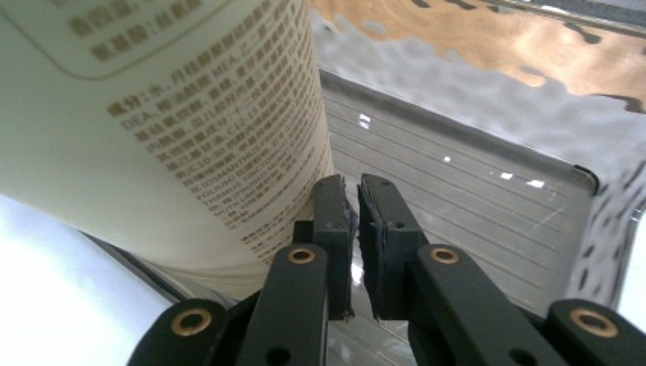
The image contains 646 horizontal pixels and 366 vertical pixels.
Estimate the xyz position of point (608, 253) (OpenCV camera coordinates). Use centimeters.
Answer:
(11.3, 2.8, 12.9)

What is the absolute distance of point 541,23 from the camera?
0.417 feet

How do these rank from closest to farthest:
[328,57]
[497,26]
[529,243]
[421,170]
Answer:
[497,26] < [529,243] < [421,170] < [328,57]

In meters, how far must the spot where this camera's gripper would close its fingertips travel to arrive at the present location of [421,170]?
0.083

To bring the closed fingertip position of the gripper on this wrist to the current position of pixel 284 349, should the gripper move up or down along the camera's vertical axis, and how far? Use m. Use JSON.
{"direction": "down", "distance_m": 0.018}

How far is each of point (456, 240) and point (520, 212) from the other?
0.117 feet

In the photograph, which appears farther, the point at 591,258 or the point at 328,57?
the point at 328,57

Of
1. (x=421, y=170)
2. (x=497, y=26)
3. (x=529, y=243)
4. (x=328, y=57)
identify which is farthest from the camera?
(x=328, y=57)

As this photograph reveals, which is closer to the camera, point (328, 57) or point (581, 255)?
point (581, 255)

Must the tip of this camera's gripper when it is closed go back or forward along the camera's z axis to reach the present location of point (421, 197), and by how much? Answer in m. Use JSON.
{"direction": "forward", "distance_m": 0.062}

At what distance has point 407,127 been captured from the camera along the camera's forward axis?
7.66 inches

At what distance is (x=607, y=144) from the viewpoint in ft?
0.497

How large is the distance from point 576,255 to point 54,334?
0.831 feet

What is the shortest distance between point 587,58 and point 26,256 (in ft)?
0.951

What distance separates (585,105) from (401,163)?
85 mm

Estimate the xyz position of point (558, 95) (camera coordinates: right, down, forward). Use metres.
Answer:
(0.105, -0.039, 0.147)

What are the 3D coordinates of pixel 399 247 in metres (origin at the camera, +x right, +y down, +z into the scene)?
(0.018, 0.015, 0.076)

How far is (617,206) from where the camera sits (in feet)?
0.460

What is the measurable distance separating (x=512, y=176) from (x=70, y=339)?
9.33 inches

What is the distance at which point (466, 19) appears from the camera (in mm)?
141

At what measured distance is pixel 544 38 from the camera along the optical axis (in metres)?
0.131

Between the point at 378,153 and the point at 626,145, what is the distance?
0.366ft

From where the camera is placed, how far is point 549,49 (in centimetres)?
13.3

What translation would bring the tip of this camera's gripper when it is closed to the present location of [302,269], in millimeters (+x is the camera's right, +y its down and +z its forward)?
(-13, 11, -46)

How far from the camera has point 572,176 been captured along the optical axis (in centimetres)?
16.8

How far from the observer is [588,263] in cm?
14.1

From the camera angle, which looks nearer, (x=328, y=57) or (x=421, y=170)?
(x=421, y=170)
